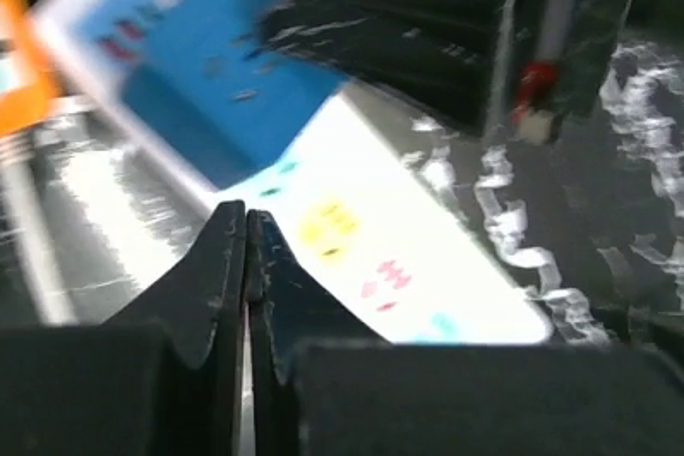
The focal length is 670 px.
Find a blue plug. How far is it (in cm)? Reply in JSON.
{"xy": [228, 100], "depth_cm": 21.4}
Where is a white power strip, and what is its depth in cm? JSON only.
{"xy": [362, 225], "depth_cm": 31.4}
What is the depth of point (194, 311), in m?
0.09
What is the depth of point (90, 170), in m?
0.29
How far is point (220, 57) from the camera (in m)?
0.21
